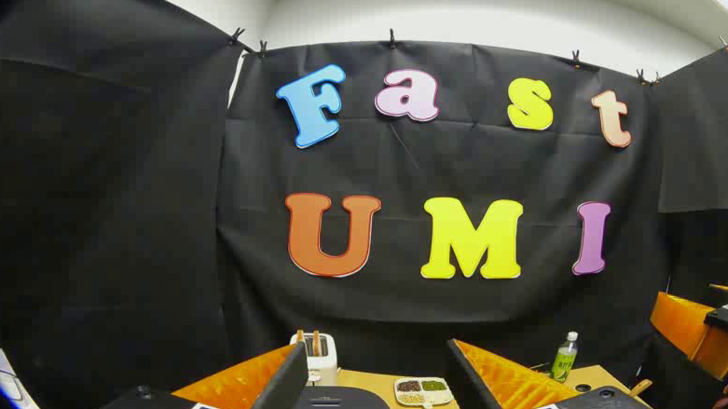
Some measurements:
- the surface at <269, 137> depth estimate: 103.5 cm
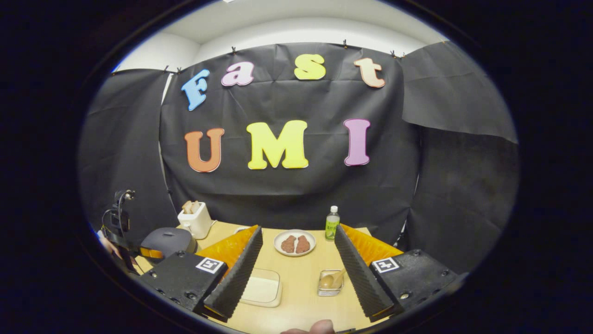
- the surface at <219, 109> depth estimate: 77.5 cm
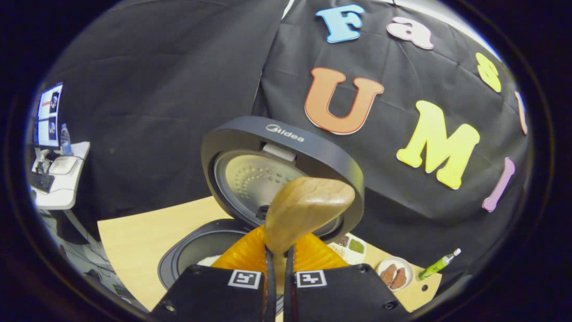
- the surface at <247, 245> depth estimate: 10.2 cm
